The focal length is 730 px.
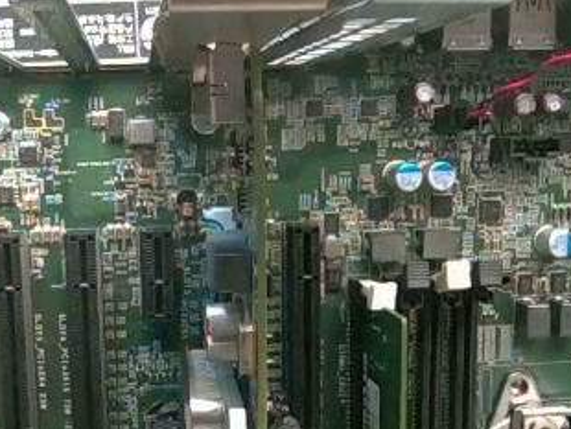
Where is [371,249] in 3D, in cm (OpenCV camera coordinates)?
(2.4, 1.0, 21.8)

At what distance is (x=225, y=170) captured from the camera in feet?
0.692

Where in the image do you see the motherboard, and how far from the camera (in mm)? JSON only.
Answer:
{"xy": [91, 157], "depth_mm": 203}

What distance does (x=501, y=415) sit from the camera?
233 millimetres

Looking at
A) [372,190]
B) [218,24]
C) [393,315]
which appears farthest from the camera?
[372,190]

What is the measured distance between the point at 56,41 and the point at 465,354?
151 mm

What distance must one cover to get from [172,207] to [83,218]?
0.085 ft

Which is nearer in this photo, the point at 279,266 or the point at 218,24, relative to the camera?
the point at 218,24

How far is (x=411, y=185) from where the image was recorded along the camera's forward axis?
212 millimetres

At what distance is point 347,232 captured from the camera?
219 mm

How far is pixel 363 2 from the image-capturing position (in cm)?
10.4

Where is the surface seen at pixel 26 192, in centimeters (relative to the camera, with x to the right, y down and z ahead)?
(-7.4, -0.6, 20.0)

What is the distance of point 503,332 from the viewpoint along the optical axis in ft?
0.762

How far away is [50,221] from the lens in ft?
0.665

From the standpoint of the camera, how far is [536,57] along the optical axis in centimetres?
22.5

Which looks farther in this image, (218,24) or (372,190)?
(372,190)

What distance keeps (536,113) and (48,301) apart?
150 millimetres

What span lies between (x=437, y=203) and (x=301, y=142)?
0.045 meters
